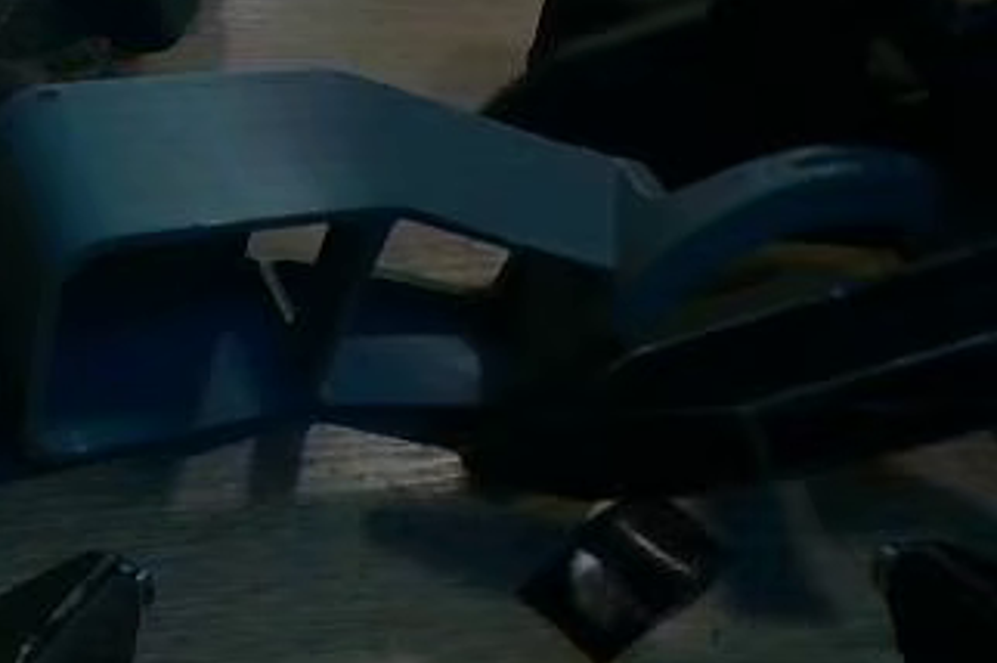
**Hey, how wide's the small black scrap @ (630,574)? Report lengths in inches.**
0.7 inches

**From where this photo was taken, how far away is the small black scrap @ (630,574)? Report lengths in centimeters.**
18.1 centimeters

